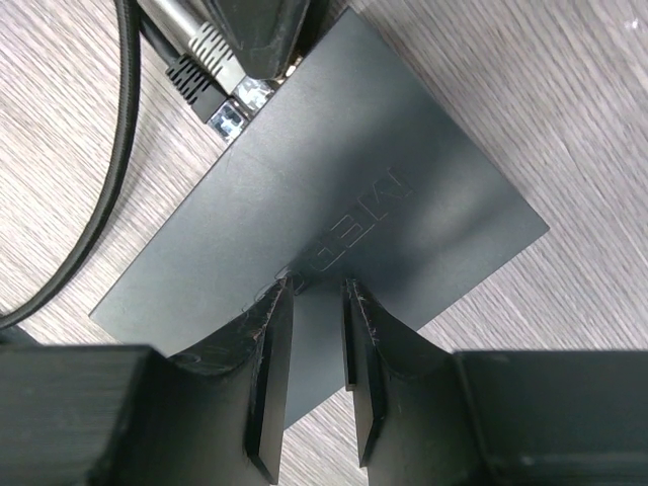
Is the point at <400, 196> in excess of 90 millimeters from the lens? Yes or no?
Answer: Yes.
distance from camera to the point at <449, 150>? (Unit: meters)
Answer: The depth is 0.131 meters.
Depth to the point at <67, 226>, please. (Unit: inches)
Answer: Maybe 7.1 inches.
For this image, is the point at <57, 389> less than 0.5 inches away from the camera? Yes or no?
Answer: No.
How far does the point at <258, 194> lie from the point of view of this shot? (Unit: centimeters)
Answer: 14.1 centimeters.
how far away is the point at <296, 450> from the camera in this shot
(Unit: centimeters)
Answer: It's roughly 22.0 centimeters from the lens.
